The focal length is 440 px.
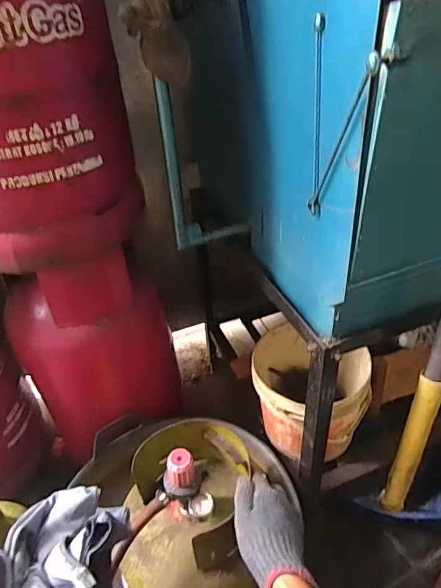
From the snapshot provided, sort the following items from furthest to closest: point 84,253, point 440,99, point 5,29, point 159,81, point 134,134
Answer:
1. point 134,134
2. point 440,99
3. point 84,253
4. point 159,81
5. point 5,29

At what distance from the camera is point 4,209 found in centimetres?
56.0

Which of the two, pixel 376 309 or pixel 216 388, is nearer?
pixel 376 309

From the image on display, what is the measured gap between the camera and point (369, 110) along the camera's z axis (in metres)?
0.364

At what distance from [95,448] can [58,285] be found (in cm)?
33.3

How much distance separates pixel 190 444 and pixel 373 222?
49.2 centimetres

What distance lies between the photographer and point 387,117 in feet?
2.360

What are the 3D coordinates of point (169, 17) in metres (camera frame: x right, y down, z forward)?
(-0.057, -0.310, 0.490)

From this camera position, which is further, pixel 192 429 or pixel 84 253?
pixel 192 429

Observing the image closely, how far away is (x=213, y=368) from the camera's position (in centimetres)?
120.3

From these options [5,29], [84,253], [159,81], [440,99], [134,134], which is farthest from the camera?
[134,134]

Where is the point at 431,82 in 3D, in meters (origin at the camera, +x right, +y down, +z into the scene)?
(0.330, -0.330, 0.684)

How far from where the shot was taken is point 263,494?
575mm

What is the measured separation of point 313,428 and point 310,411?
36 mm

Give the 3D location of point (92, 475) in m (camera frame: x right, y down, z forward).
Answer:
(-0.243, 0.345, 0.831)

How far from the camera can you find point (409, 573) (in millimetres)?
787

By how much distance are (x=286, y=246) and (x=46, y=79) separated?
35.5cm

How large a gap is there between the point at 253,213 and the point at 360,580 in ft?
2.257

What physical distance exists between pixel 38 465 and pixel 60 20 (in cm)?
89.4

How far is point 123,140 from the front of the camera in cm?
63.5

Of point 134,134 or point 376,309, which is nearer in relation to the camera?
point 376,309

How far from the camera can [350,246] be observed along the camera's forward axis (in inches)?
17.60

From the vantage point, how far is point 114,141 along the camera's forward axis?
0.607 meters
